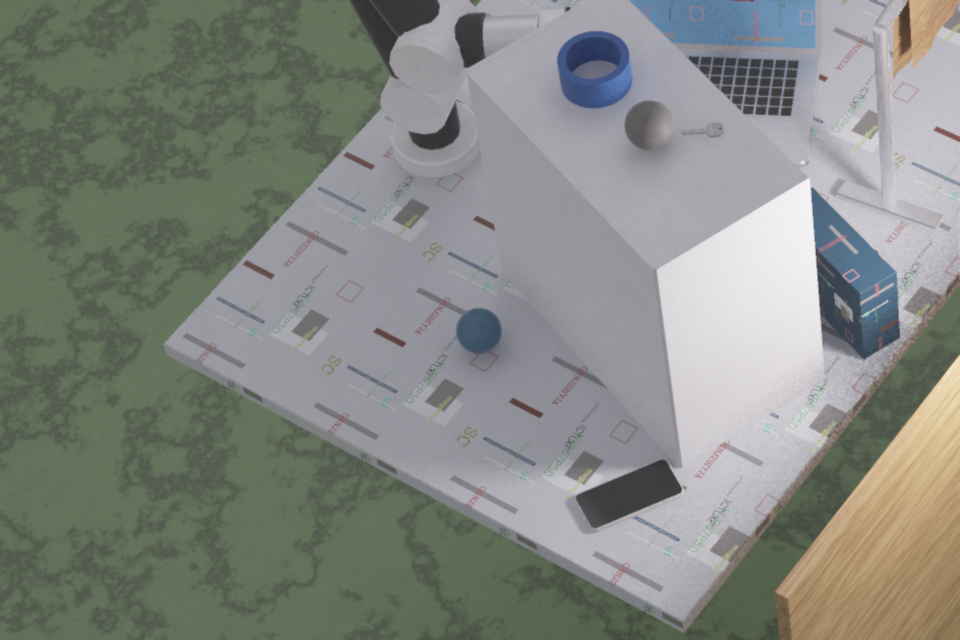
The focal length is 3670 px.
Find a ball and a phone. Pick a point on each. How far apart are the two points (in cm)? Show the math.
Ball: at (649, 125), depth ≈ 486.8 cm
Phone: at (629, 495), depth ≈ 510.4 cm
Offset across the image ≈ 50.2 cm
Depth offset = 510.4 - 486.8 = 23.6 cm
Distance = √(offset across the image² + depth offset²) = √(50.2² + 23.6²) = 55.5 cm
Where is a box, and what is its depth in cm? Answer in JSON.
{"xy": [853, 283], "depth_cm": 510.6}
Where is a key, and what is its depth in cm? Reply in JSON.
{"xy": [709, 130], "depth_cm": 492.2}
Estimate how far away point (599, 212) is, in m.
4.861
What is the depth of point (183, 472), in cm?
611.9
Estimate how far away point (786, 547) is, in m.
5.881
